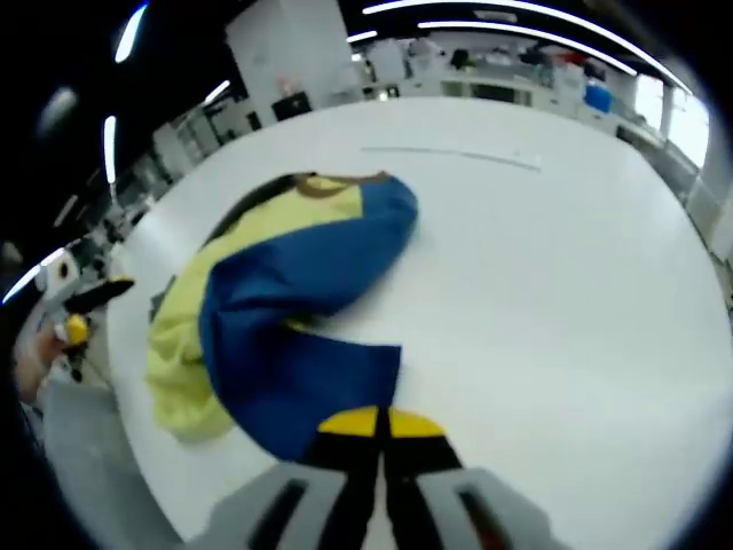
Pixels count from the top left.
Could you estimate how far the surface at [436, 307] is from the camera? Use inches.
about 6.3 inches
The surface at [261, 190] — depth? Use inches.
about 11.5 inches
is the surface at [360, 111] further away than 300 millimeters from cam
yes
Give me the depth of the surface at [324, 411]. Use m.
about 0.122 meters
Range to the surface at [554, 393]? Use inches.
about 4.2 inches
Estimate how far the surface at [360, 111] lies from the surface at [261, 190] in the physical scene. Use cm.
about 59.2 centimeters
